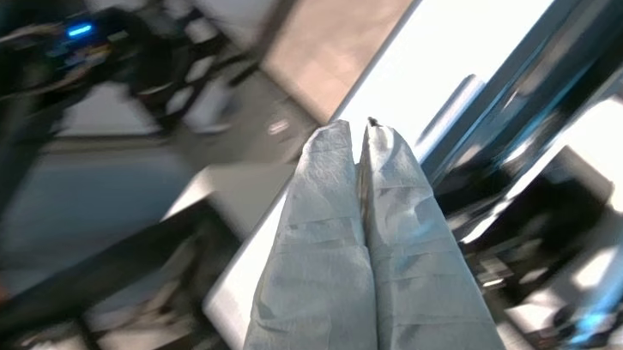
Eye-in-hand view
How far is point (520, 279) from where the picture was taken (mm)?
993 mm.
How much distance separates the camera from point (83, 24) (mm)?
489 mm.
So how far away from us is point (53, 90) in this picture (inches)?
19.7 in.
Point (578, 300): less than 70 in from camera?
Yes.
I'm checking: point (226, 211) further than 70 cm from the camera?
No.
